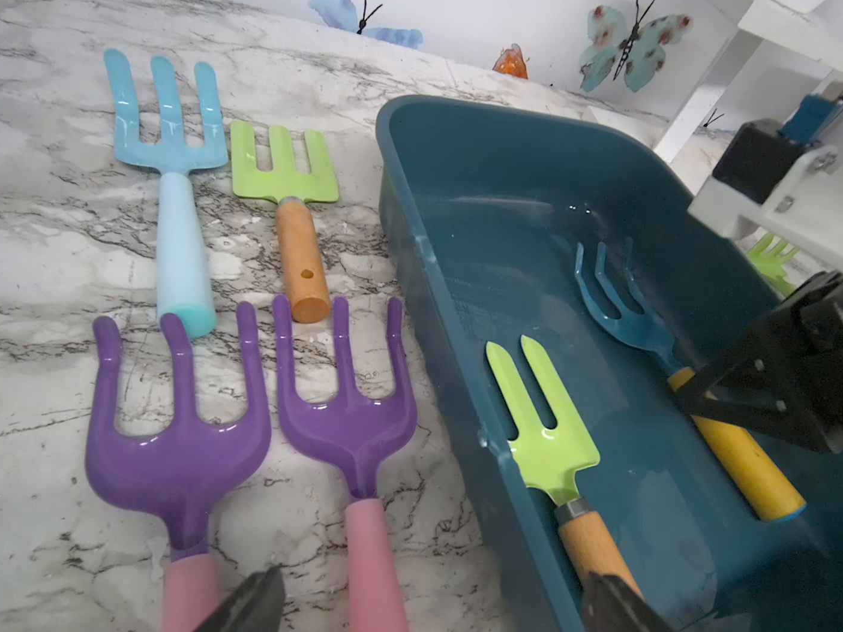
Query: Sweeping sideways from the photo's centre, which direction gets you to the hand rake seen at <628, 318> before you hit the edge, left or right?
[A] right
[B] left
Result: A
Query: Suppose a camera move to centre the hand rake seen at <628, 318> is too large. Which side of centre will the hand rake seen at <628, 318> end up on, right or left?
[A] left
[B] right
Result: A
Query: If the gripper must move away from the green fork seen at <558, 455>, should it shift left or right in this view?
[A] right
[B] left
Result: B
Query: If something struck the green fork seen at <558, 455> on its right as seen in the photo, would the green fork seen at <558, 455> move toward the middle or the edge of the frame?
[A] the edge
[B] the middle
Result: B
